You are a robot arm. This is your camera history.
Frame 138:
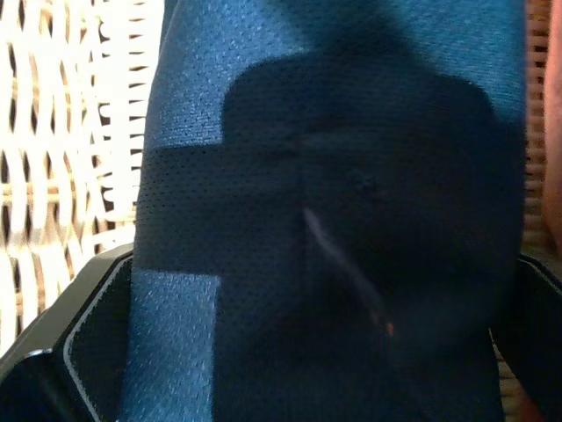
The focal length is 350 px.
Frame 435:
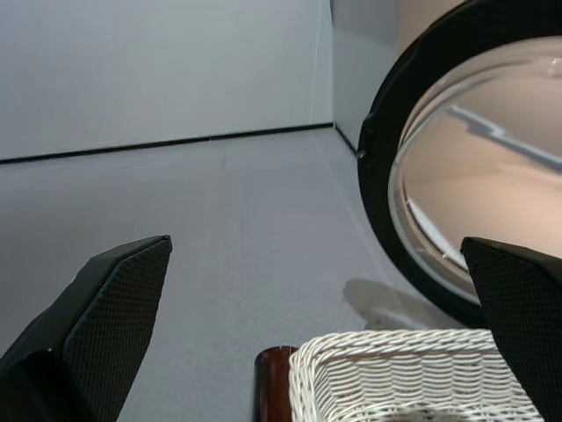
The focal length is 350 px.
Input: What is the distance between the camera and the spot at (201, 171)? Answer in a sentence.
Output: The distance from the camera to the spot at (201, 171) is 1524 millimetres.
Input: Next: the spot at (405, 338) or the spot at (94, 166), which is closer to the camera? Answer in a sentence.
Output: Between the spot at (405, 338) and the spot at (94, 166), the one closer to the camera is the spot at (405, 338).
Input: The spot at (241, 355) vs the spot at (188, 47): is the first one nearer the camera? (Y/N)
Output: Y.
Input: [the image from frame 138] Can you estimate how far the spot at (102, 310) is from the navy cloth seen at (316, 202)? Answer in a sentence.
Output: The Euclidean distance from the navy cloth seen at (316, 202) to the spot at (102, 310) measures 50 millimetres.
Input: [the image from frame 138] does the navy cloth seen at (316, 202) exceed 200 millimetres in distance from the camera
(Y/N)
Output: N.
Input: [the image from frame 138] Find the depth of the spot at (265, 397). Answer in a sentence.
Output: The spot at (265, 397) appears at a camera distance of 70 millimetres.
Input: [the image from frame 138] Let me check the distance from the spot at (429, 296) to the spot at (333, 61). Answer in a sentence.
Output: The spot at (333, 61) lies at a distance from the spot at (429, 296) of about 56 millimetres.
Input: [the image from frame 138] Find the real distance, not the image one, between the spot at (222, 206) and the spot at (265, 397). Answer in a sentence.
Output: Measured in 3D, the distance from the spot at (222, 206) to the spot at (265, 397) is 40 millimetres.
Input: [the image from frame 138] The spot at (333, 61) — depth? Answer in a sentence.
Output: Looking through the camera, the spot at (333, 61) is about 72 millimetres away.
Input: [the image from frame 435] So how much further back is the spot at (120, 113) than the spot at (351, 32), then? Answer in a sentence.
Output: The front-to-back separation from the spot at (351, 32) back to the spot at (120, 113) is 423 millimetres.
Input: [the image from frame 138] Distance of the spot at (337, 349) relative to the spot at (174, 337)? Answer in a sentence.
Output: Going straight from the spot at (174, 337) to the spot at (337, 349) covers 35 millimetres.
